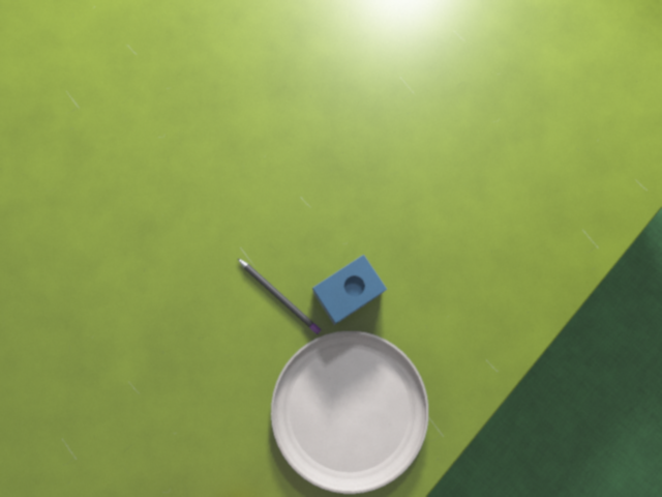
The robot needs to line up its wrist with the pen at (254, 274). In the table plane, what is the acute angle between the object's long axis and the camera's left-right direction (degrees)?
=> 42°
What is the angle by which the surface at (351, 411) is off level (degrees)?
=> 0°
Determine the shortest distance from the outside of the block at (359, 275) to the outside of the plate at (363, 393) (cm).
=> 0.9 centimetres
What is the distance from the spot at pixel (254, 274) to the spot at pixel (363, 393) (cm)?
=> 18.8 centimetres
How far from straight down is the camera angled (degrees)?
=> 10°
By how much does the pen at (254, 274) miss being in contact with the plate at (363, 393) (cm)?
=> 0.9 centimetres
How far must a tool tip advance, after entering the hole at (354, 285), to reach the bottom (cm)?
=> 0.8 centimetres
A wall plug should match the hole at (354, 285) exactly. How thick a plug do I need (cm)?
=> 2.3 centimetres
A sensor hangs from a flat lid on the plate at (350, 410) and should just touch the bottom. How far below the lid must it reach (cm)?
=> 1.3 centimetres
